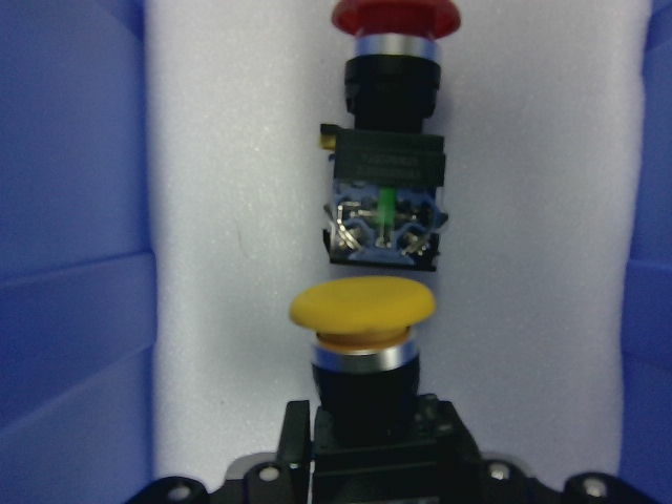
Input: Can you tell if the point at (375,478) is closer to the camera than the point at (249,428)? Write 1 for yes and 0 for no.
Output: 1
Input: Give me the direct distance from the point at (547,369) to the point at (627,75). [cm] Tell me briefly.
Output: approx 11 cm
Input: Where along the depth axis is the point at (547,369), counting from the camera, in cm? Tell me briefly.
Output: Depth: 18 cm.
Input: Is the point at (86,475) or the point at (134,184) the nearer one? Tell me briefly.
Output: the point at (86,475)
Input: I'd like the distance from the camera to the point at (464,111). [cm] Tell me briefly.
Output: 17 cm or so.
